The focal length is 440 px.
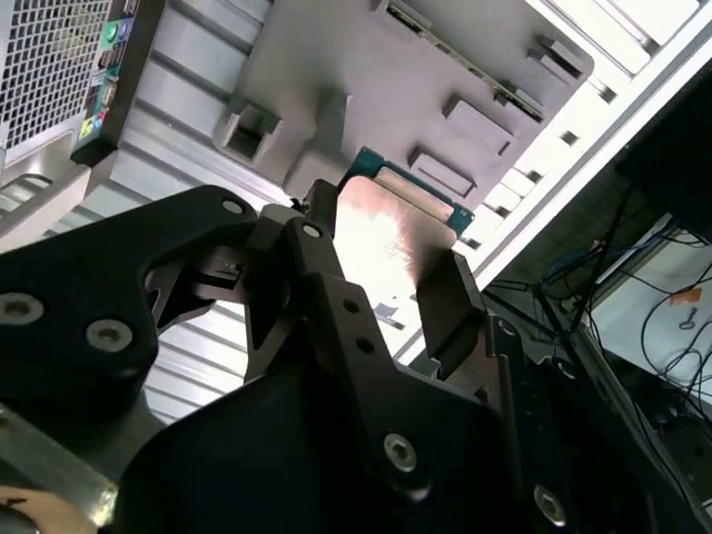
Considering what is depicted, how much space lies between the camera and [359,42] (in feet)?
1.02

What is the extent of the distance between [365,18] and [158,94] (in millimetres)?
166

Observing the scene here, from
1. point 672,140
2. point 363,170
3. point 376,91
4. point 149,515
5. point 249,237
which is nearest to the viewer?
point 149,515

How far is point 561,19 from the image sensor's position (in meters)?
0.30

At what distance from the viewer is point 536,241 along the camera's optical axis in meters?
1.38

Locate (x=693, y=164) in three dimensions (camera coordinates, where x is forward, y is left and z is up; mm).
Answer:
(1042, -811, 241)

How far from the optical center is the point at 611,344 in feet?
4.74

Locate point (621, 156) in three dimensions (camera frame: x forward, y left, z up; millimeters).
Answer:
(1222, -747, 303)

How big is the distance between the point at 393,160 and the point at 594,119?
162mm

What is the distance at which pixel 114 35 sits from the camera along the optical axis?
276 millimetres

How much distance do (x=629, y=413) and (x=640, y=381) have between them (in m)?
0.70

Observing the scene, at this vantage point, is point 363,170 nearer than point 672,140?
Yes

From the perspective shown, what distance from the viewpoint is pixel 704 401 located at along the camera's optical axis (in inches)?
63.07

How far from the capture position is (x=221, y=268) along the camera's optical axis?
0.10 meters

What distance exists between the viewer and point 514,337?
0.377ft

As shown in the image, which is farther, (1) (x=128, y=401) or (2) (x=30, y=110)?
(2) (x=30, y=110)

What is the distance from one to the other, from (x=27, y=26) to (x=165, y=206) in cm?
16.8
